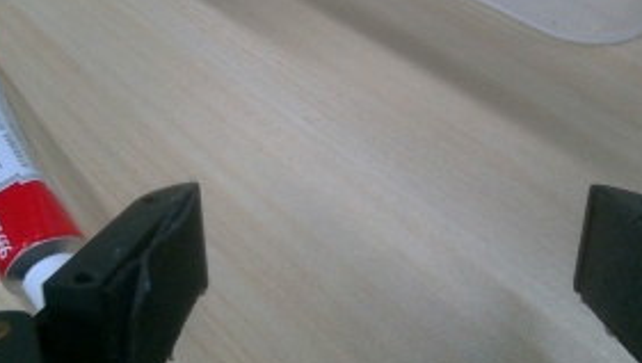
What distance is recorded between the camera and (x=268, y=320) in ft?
0.437

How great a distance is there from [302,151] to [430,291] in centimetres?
5.7

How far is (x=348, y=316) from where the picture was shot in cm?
13.0

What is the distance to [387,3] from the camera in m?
0.174

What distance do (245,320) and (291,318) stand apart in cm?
1.3

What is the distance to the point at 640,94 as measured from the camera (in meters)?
0.142

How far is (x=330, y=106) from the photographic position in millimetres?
159

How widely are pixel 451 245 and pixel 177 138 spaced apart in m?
0.093

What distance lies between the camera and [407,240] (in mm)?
136

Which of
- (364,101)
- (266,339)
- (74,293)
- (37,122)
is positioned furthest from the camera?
(37,122)

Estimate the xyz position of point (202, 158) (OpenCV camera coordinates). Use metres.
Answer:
(-0.037, -0.007, 0.159)

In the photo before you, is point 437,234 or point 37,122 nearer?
point 437,234

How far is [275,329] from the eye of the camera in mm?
132

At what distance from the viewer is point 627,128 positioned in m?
0.139

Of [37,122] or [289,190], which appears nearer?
[289,190]

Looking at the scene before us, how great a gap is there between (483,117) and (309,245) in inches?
2.55

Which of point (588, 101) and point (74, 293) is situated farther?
point (588, 101)

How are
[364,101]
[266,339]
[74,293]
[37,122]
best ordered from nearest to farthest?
[74,293] → [266,339] → [364,101] → [37,122]

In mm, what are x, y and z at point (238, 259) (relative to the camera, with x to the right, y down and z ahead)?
(-23, 22, 142)

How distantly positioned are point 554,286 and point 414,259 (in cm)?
3.6

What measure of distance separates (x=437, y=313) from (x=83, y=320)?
0.288 feet

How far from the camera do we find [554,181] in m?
0.136

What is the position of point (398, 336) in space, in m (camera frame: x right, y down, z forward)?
(0.020, 0.039, 0.125)
